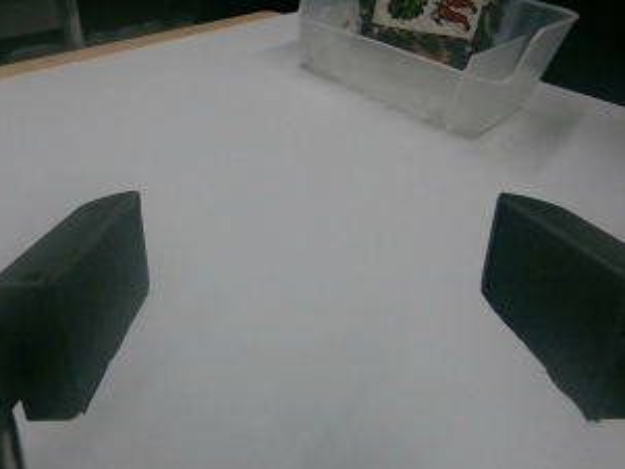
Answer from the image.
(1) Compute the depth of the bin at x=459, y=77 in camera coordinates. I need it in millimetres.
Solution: 378
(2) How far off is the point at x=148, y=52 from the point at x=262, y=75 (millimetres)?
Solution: 124
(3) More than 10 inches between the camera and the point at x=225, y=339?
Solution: No
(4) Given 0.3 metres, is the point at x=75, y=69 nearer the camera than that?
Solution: No
